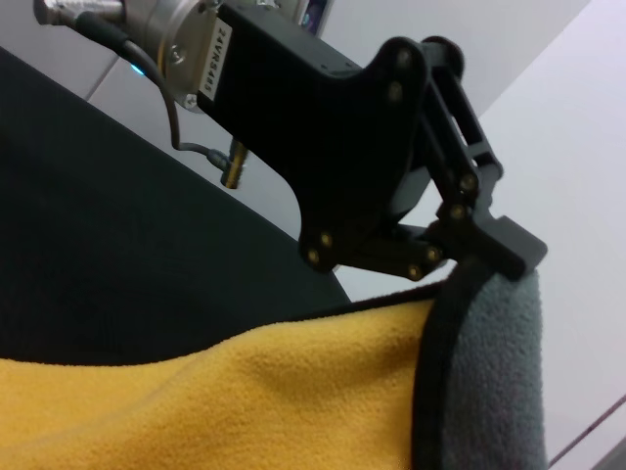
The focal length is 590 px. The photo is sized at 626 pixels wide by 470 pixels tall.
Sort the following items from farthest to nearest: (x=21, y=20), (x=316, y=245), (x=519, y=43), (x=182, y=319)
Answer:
(x=519, y=43) > (x=21, y=20) > (x=182, y=319) > (x=316, y=245)

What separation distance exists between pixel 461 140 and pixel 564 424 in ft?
1.397

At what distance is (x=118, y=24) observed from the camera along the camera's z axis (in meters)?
0.216

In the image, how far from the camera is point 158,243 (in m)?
0.513

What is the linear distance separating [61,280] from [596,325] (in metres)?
0.438

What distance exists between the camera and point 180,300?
472 millimetres

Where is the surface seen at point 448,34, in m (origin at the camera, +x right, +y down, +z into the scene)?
(0.147, -0.231, 0.682)

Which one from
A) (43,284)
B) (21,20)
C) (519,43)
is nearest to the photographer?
(43,284)

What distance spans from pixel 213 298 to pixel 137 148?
215 mm

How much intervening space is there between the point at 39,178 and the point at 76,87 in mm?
177

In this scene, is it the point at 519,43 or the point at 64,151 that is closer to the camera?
the point at 64,151

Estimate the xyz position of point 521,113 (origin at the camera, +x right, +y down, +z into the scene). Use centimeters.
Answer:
(23.9, -14.7, 70.6)

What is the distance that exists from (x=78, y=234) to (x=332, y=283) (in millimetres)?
379

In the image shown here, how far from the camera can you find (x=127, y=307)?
1.369 feet

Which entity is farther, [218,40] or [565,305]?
[565,305]

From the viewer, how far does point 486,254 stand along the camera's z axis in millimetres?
162

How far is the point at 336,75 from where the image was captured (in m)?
0.181

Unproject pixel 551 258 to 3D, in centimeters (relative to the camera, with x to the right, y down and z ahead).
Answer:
(22.9, 2.1, 59.0)

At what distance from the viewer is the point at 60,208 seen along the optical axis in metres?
0.447

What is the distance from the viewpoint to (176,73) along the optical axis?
8.35 inches

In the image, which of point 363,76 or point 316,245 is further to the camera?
point 316,245

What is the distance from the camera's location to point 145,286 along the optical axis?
0.452 meters

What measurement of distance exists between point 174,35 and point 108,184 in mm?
351
